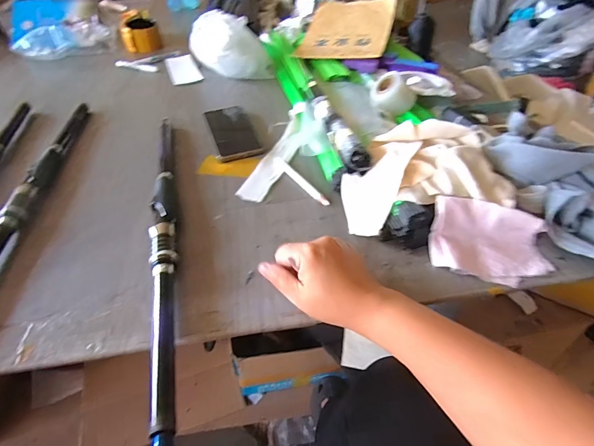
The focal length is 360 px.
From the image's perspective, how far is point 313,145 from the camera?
54.6 centimetres

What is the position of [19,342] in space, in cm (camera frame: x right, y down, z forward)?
(-26.9, 11.5, 34.5)

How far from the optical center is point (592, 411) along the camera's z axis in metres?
0.256

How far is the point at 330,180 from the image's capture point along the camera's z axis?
502mm

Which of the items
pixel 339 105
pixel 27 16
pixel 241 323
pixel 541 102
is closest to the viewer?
pixel 241 323

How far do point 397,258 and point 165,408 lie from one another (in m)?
0.269

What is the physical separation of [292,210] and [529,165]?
28.9 centimetres

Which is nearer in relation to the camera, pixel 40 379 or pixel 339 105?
pixel 339 105

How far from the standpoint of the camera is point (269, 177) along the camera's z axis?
0.523m

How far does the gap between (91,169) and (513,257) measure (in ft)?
1.933

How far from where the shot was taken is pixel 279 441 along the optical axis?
981mm

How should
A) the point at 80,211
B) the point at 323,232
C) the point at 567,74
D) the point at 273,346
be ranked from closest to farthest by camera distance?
1. the point at 323,232
2. the point at 80,211
3. the point at 273,346
4. the point at 567,74

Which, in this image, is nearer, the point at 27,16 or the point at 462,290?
the point at 462,290

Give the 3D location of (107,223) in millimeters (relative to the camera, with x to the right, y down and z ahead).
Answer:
(-247, 1, 468)

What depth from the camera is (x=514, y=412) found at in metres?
0.266

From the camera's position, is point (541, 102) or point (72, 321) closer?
point (72, 321)

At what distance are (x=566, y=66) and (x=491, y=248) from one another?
220.0 centimetres

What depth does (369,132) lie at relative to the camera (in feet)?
1.730

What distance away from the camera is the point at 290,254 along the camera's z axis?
342mm

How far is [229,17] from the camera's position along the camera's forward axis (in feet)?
2.437

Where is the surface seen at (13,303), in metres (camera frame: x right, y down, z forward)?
(-0.301, 0.085, 0.380)

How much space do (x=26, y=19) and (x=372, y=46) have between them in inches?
36.35

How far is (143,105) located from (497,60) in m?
2.352
